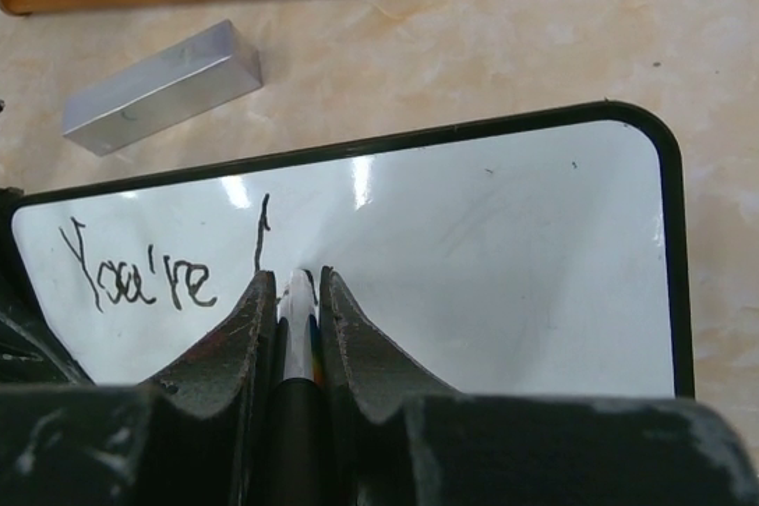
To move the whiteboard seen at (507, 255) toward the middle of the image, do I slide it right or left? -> left
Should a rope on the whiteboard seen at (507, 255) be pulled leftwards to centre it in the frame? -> yes
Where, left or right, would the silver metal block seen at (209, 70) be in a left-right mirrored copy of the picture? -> right
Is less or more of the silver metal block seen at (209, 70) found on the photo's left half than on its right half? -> more
